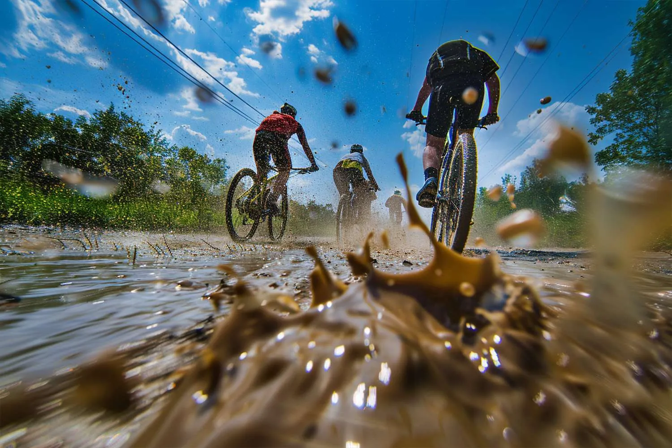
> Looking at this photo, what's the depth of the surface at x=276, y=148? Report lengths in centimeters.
I'd estimate 363.7 cm.
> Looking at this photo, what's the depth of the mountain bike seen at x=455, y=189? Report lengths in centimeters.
I'd estimate 201.7 cm.
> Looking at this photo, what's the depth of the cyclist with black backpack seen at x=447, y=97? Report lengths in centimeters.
I'd estimate 217.4 cm.
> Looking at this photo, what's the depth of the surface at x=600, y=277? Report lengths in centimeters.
I'd estimate 80.5 cm.
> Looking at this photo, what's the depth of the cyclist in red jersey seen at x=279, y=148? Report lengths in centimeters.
I'd estimate 363.0 cm.
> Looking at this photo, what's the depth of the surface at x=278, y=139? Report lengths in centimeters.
I'd estimate 358.8 cm.
